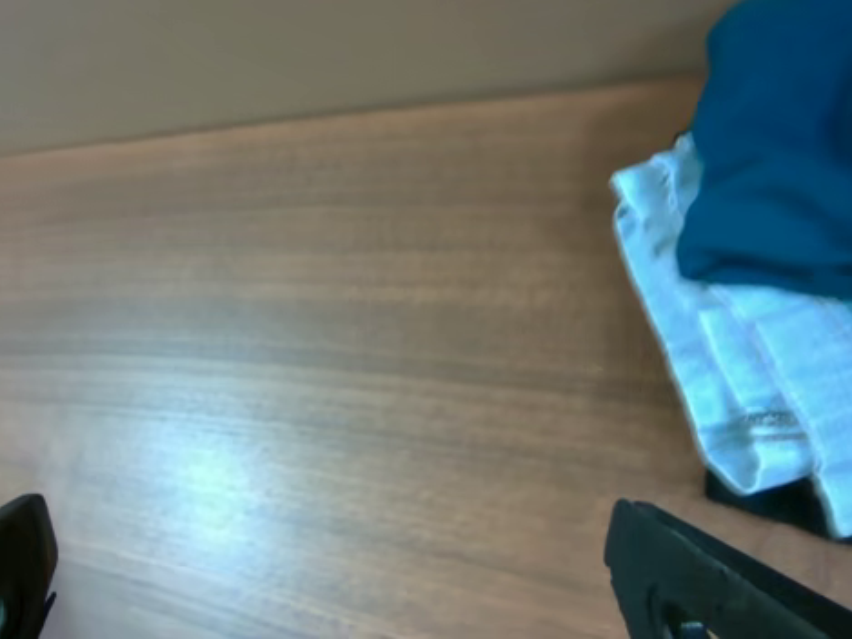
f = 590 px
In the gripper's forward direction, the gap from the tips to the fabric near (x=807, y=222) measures 16.3 centimeters.
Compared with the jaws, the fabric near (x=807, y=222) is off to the right.
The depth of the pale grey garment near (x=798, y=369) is 23.4 centimeters.
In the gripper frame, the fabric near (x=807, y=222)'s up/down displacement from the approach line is 0.5 centimeters up.
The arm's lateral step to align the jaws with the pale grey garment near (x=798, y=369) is 18.2 centimeters right.
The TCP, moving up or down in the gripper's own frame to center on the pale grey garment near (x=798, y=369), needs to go 4.8 centimeters down.
